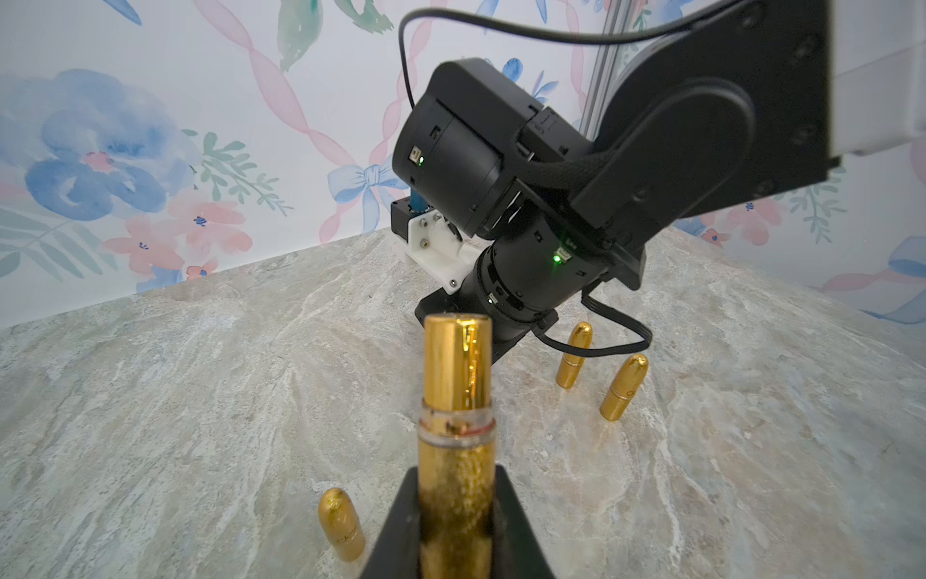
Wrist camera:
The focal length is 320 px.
Prompt: Grasp planning: width of the short gold bullet-shaped cap at pixel column 458, row 334, in cm?
Response: 1.5 centimeters.

Prompt: Range to the gold lipstick at pixel column 458, row 420, in cm?
Response: 6.8 centimeters.

Prompt: So how far away from us is the short gold bullet-shaped cap at pixel column 458, row 334 in this picture, in cm?
Response: 6.9 centimeters.

